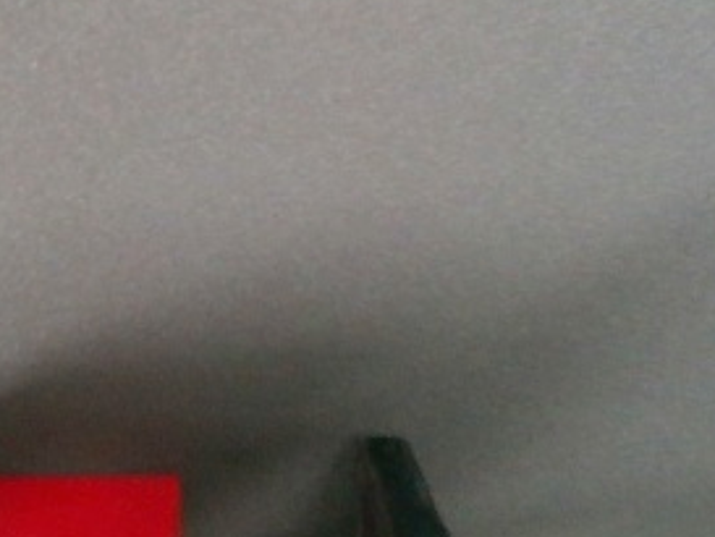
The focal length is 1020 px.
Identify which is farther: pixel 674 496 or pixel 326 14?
pixel 674 496

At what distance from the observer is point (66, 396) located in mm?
149

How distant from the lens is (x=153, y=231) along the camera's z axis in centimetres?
14.6

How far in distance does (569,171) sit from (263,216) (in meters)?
0.044

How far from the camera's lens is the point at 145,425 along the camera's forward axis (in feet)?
0.498

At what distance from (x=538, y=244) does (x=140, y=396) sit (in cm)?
6.2

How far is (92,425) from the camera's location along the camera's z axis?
15.1 centimetres

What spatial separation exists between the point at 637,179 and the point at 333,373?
52 mm

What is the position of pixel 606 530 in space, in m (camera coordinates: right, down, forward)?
(0.036, 0.038, 0.164)

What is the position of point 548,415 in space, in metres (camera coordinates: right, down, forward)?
(0.027, 0.021, 0.159)

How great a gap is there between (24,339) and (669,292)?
3.71 inches

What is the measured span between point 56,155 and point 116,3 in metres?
0.024

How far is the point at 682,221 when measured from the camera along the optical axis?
15.5 centimetres

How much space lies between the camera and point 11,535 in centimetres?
13.8

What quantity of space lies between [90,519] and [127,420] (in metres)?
0.015

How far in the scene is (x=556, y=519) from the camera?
0.163 metres

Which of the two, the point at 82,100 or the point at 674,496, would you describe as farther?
the point at 674,496

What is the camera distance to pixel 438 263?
0.498 ft

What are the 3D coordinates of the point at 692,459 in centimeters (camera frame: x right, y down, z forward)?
(4.8, 2.7, 16.3)

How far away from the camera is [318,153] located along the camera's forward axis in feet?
0.480
